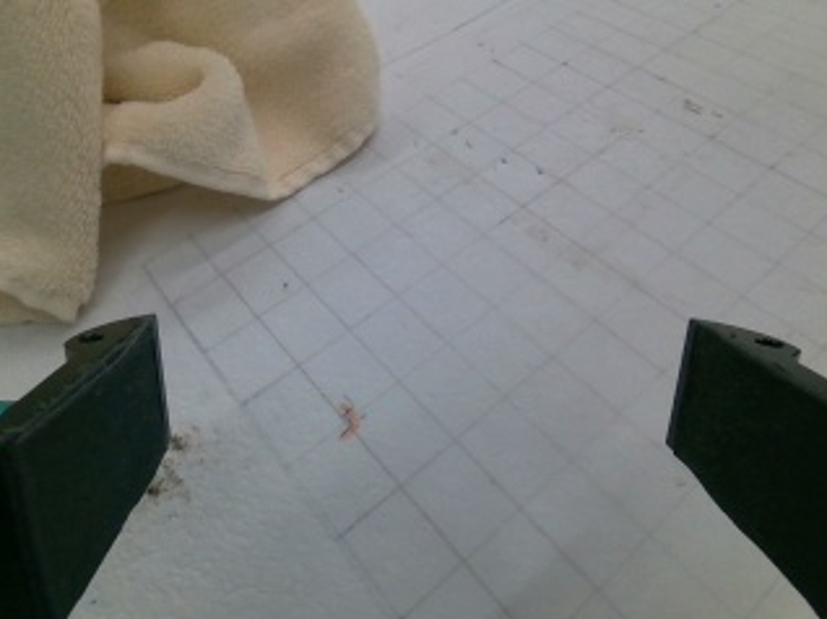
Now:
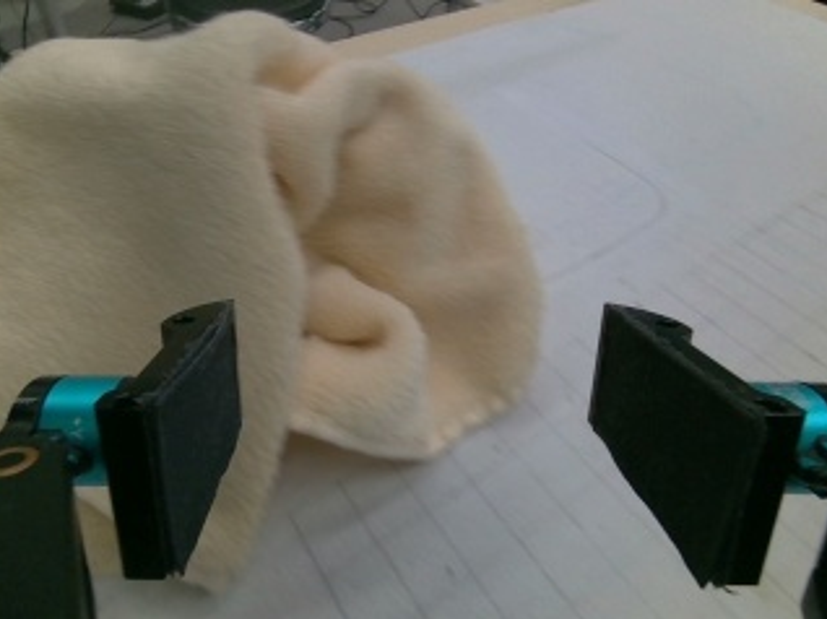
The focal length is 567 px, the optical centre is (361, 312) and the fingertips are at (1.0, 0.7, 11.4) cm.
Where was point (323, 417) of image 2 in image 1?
[135, 146]
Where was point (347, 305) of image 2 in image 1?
[164, 61]
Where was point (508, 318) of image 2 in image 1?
[337, 65]
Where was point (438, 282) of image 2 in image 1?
[266, 40]
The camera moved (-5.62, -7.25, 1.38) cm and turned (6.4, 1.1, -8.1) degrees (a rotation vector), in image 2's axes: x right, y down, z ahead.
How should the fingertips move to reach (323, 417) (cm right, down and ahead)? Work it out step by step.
Same point in image 1: (135, 146)
Lens distortion: small
Corrected for the turn = (135, 146) rotated by (-6.4, -1.1, 8.1) degrees = (150, 182)
Disparity in y = 182 - 417 = -235 px
Pixels from centre = 182 - 312 = -130 px
Depth = (focal length × move down - pixels from centre × move ahead) / disparity = (567 × (-7.25) - (-130) × 1.38) / (-235) = (-4110.75 - (-179.4)) / (-235) = -3931.35 / (-235) = 16.7 cm
Right of the camera = (x - centre x) × depth / focal length = (323 - 361) × 16.7 / 567 = -1.1 cm
Down from the camera = (y - centre y) × depth / focal length = (417 - 312) × 16.7 / 567 = 3.1 cm
From the fingertips = (right, down, depth) - fingertips = (-1.1, 3.1, 16.7) - (1.0, 0.7, 11.4) = (-2.1, 2.4, 5.3) cm
Between the fingers? no
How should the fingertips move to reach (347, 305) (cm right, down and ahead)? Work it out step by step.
Same point in image 1: (164, 61)
Lens distortion: small
Corrected for the turn = (164, 61) rotated by (-6.4, -1.1, 8.1) degrees = (192, 107)
Disparity in y = 107 - 305 = -198 px
Pixels from centre = 107 - 312 = -205 px
Depth = (focal length × move down - pixels from centre × move ahead) / disparity = (567 × (-7.25) - (-205) × 1.38) / (-198) = (-4110.75 - (-282.9)) / (-198) = -3827.85 / (-198) = 19.3 cm
Right of the camera = (x - centre x) × depth / focal length = (347 - 361) × 19.3 / 567 = -0.5 cm
Down from the camera = (y - centre y) × depth / focal length = (305 - 312) × 19.3 / 567 = -0.2 cm
From the fingertips = (right, down, depth) - fingertips = (-0.5, -0.2, 19.3) - (1.0, 0.7, 11.4) = (-1.5, -0.9, 7.9) cm
Between the fingers? no
